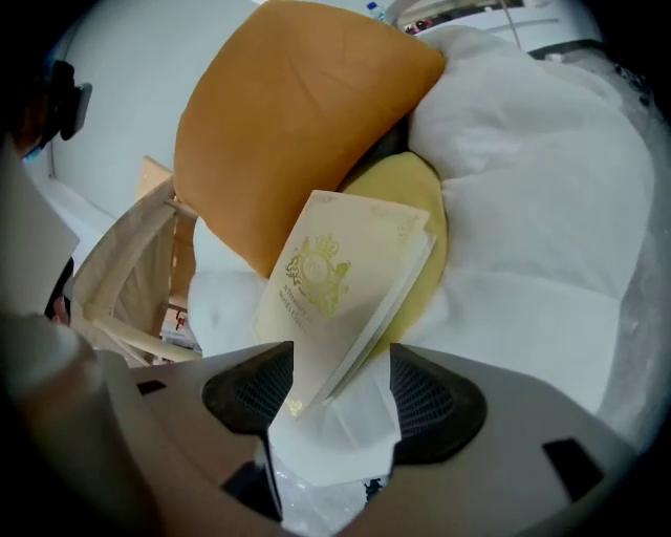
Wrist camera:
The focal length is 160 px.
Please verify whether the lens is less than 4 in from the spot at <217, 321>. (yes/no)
No.
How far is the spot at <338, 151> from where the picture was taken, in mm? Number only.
175
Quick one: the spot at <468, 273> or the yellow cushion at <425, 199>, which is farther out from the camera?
yellow cushion at <425, 199>
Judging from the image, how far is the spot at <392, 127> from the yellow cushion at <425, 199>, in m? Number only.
0.139
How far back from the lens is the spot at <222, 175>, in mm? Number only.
192
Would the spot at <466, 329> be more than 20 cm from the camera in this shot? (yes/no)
No.
